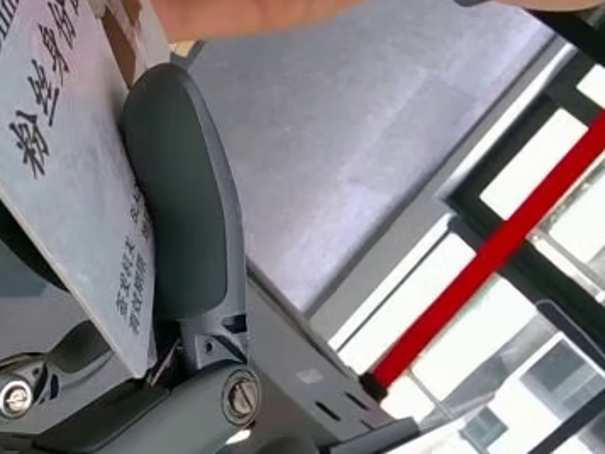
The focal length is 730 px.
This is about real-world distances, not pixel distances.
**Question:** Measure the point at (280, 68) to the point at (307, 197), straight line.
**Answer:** The distance is about 0.8 m.

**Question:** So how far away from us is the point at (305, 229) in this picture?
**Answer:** About 2.9 m from the camera.

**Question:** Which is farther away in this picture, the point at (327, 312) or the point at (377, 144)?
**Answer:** That's the point at (327, 312).

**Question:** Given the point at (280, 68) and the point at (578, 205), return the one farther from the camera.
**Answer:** The point at (578, 205) is more distant.

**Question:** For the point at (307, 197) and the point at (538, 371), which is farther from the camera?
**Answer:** It would be the point at (538, 371).

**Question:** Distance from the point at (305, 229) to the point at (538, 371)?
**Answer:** Straight line: 1.4 m.

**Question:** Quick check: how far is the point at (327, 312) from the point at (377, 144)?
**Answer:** Roughly 1.1 m.

